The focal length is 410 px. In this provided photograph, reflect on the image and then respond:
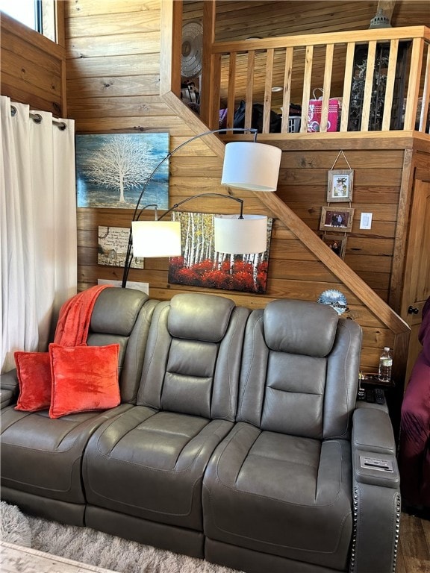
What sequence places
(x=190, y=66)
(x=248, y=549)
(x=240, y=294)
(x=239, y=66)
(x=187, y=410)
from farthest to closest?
(x=239, y=66), (x=190, y=66), (x=240, y=294), (x=187, y=410), (x=248, y=549)

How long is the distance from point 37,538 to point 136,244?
5.16 ft

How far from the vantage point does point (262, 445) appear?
6.78 ft

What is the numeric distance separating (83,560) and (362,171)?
3000 millimetres

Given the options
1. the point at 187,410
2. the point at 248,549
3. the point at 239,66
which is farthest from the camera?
the point at 239,66

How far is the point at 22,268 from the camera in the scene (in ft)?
8.48

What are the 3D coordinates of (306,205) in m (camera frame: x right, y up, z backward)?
(0.74, 0.66, -3.36)

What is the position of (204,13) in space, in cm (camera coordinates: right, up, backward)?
(-8, 220, -333)

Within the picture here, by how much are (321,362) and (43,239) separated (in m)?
1.95

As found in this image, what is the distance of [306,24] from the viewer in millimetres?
4328

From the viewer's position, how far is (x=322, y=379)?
87.8 inches

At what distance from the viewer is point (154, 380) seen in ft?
8.18

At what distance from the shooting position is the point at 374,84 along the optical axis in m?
3.13

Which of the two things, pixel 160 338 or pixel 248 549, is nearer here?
pixel 248 549

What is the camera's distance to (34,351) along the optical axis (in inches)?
107

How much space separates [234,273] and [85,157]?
1403mm

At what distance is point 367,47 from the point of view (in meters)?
3.20

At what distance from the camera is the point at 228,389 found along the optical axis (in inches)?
92.8

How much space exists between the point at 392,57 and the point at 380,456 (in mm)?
2635

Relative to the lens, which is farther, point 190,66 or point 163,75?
point 190,66

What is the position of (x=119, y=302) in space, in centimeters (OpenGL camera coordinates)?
(-61, -10, -266)

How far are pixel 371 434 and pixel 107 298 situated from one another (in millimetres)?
1735

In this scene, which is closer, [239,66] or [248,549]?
[248,549]
